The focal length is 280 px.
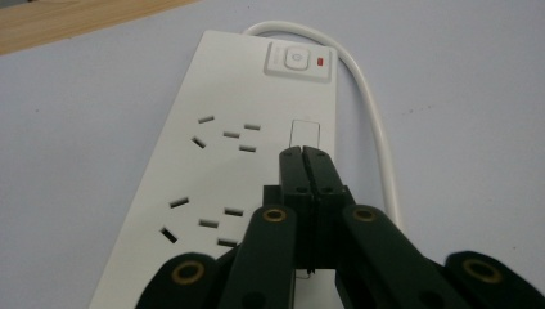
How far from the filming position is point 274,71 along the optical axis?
0.513 feet

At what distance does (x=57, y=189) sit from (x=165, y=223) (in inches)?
2.95

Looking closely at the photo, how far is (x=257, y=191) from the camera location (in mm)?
121

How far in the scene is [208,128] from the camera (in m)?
0.14

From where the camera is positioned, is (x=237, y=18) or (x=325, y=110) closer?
(x=325, y=110)

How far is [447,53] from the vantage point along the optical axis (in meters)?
0.22

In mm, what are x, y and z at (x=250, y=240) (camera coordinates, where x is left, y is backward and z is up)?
(5, -63, -19)

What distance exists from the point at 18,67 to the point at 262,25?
6.53 inches

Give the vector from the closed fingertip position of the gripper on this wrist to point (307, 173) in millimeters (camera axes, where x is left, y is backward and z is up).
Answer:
(-2, 23, 1)

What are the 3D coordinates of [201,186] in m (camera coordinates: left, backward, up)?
(0.031, -0.121, -0.014)

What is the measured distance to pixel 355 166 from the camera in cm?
16.0

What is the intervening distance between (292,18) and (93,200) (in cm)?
19.2

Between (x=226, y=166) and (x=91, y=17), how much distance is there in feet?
0.73

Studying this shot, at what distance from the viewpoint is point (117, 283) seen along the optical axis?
10.0cm

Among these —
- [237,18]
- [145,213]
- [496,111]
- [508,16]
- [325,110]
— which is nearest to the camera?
[145,213]

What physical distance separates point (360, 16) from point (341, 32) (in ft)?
0.10

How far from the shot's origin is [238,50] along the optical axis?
16.6 cm

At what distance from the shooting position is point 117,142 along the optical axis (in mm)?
159

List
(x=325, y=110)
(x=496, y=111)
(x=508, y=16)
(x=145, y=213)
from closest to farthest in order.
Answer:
1. (x=145, y=213)
2. (x=325, y=110)
3. (x=496, y=111)
4. (x=508, y=16)

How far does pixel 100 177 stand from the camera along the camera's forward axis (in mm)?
148

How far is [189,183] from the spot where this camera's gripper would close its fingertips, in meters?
0.05

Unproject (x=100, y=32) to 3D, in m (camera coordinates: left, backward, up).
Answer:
(0.127, -0.204, 0.090)

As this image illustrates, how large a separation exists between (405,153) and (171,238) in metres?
0.14

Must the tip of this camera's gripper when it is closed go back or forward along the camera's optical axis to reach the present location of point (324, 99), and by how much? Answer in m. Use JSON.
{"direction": "forward", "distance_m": 0.038}

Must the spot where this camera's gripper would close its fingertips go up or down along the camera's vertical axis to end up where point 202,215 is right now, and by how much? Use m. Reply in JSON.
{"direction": "down", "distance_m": 0.017}

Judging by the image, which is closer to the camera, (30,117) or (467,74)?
(30,117)

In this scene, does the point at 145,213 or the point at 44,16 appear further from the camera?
the point at 44,16
